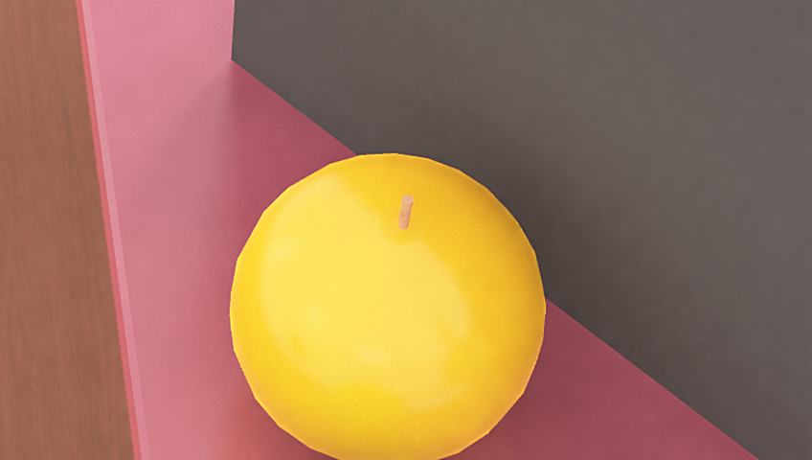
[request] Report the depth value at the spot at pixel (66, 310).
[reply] 163.4 centimetres
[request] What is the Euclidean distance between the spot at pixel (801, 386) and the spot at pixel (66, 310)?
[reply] 117.3 centimetres
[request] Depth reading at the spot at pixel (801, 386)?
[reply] 51.8 centimetres
